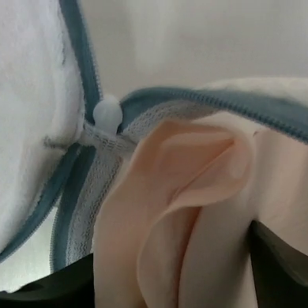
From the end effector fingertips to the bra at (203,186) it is 5.1 centimeters.
